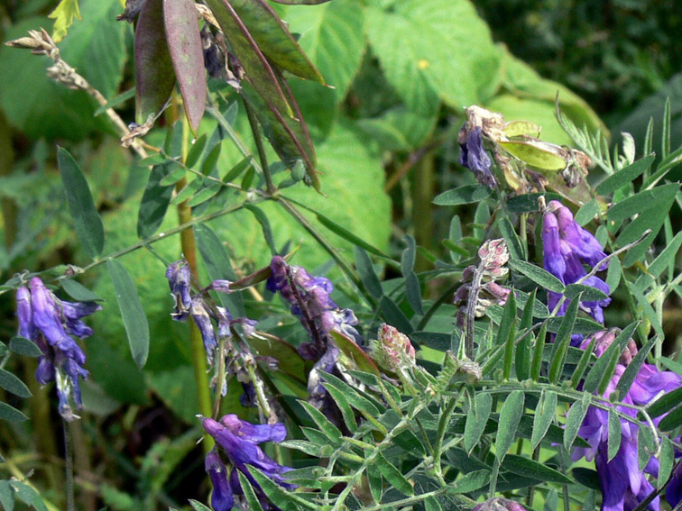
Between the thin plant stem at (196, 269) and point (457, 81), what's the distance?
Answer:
approximately 127 millimetres
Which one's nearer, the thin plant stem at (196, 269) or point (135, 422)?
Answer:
the thin plant stem at (196, 269)
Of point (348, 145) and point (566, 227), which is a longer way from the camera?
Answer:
point (348, 145)
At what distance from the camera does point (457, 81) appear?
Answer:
approximately 412 millimetres
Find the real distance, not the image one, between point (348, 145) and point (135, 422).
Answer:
approximately 116 millimetres
